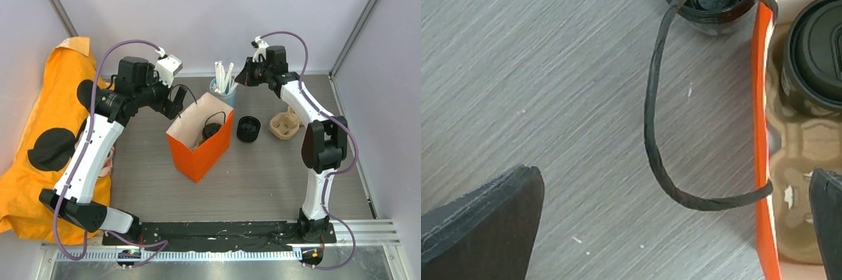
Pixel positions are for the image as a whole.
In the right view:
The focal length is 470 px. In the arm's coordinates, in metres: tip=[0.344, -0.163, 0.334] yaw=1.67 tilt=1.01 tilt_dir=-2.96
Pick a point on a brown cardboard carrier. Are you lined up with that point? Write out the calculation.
Brown cardboard carrier: at (798, 239)
Spot straight below the gripper: (720, 177)
Offset right in the image: about 0.070 m
Offset up in the image: about -0.054 m
Image right, in the arm's axes = (cos(yaw), sin(yaw)) = (cos(1.67), sin(1.67)) = (-0.099, 0.995)
Image up, in the arm's axes = (-sin(yaw), cos(yaw)) = (-0.995, -0.099)
Move = offset right * image right + offset up * image up = 0.070 * (-0.099, 0.995) + (-0.054) * (-0.995, -0.099) = (0.047, 0.075) m
Target = tip + move = (0.344, -0.163) + (0.047, 0.075) = (0.391, -0.088) m
Length of the move = sqrt(0.047^2 + 0.075^2) = 0.089 m
Lined up (within 0.02 m)? 0.089 >= 0.02, so no
